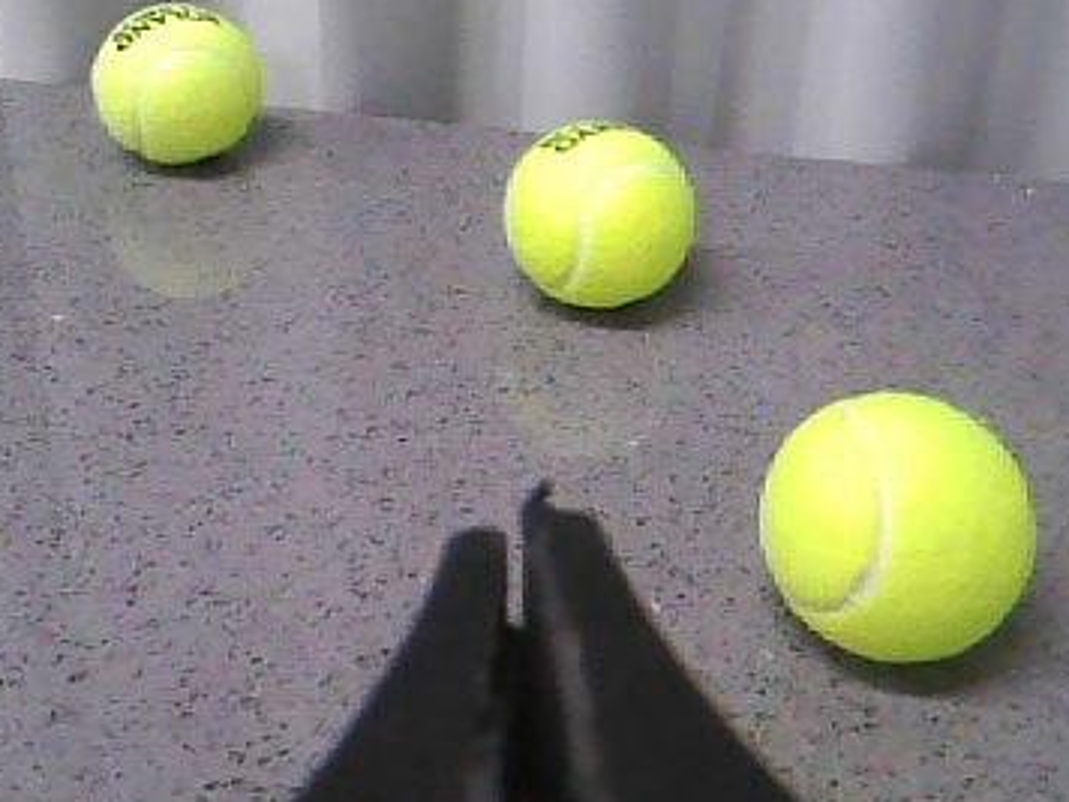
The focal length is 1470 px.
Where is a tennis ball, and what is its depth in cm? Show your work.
Pixel: (899, 518)
Edges: (761, 527), (1034, 527)
Span in pixels = 1034 - 761 = 273 px
True span: about 6.6 cm
Depth = focal length * true span / span in pixels = 1470 * 6.6 / 273 = 35.5 cm
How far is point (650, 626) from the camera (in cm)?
9.3
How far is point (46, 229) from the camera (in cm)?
57.6
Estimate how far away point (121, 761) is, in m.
0.344
